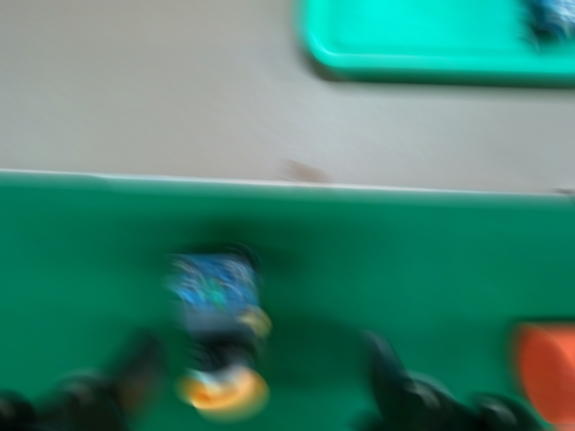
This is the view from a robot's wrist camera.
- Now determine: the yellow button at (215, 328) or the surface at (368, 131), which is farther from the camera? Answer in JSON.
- {"value": "surface at (368, 131)"}
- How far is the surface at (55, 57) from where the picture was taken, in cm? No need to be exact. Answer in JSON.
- {"value_cm": 25}
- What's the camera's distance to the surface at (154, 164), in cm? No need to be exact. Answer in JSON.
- {"value_cm": 26}
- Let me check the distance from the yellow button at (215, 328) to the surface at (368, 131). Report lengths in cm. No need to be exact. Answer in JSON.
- {"value_cm": 17}
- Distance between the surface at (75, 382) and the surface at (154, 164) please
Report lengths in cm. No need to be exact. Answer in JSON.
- {"value_cm": 15}
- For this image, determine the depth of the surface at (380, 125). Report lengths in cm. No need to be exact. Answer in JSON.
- {"value_cm": 25}
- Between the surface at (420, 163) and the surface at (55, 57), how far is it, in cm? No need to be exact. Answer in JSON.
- {"value_cm": 27}
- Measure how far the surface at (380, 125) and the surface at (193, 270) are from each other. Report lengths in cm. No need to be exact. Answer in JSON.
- {"value_cm": 16}
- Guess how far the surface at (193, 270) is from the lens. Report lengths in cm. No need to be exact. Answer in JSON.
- {"value_cm": 16}
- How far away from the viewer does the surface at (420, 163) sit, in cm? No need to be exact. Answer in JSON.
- {"value_cm": 25}
